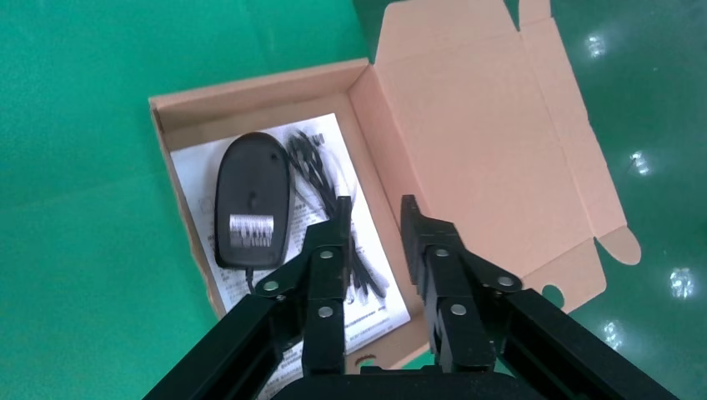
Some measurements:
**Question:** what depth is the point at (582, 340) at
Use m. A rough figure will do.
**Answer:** 0.08 m.

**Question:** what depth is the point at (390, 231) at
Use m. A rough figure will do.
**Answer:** 0.35 m.

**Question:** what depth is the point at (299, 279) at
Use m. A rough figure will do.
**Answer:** 0.10 m.

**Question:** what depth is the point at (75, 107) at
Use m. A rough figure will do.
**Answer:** 0.27 m.

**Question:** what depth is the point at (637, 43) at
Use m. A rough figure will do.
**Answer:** 0.52 m.

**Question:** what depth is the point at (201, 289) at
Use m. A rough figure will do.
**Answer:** 0.28 m.

